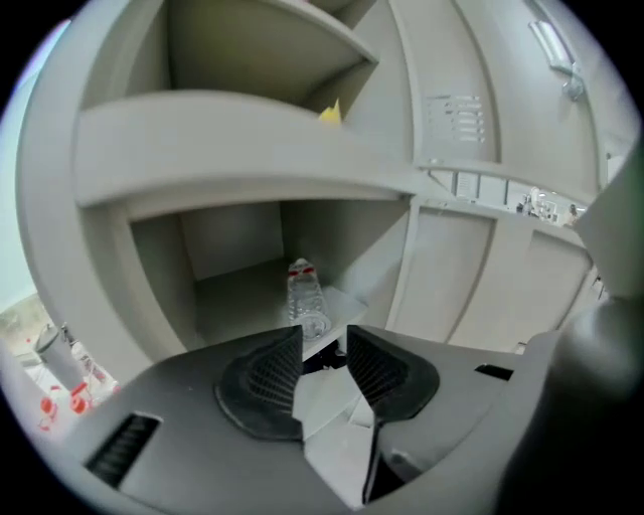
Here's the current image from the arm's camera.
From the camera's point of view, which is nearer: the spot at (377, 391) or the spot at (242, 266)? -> spot at (377, 391)
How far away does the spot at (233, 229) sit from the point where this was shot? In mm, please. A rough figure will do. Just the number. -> 399
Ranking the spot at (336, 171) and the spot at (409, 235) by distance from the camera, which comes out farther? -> spot at (409, 235)
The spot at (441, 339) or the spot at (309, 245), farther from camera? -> spot at (309, 245)
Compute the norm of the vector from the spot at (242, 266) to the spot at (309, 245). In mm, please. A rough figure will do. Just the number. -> 232
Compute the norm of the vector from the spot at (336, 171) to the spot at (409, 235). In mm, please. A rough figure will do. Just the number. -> 145
